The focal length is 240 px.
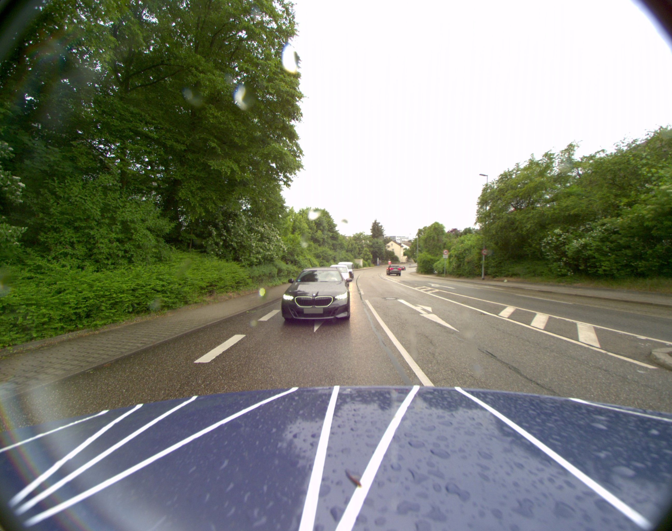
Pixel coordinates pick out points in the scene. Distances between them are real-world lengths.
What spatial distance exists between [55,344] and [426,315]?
9.03m

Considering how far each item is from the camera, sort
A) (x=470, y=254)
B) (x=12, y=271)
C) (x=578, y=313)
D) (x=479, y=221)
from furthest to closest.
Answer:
1. (x=470, y=254)
2. (x=479, y=221)
3. (x=578, y=313)
4. (x=12, y=271)

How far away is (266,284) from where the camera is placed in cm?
1443

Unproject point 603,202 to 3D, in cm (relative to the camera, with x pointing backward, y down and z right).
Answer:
(-1229, -341, 1388)

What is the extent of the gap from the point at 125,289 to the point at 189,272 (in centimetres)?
279

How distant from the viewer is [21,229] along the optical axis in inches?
249

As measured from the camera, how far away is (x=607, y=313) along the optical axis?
26.5 feet

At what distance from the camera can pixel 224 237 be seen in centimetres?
1209

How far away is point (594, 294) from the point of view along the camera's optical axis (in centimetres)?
1250

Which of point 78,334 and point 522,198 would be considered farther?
point 522,198

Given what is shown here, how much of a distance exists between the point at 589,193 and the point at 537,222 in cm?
319

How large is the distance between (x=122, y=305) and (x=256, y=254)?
26.4 feet

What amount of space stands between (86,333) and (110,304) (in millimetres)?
716

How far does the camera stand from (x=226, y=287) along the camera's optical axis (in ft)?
31.6

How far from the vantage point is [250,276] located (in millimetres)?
12349

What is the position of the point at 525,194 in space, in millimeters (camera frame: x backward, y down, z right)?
(-17347, -5396, 13798)

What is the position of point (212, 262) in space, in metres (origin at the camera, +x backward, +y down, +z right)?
(-10.16, -0.23, -5.36)

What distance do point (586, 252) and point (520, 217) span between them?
483 cm

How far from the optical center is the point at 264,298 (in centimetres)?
1110

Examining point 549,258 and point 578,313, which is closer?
point 578,313

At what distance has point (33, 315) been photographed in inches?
171

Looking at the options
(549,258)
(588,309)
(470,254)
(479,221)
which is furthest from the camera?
(470,254)
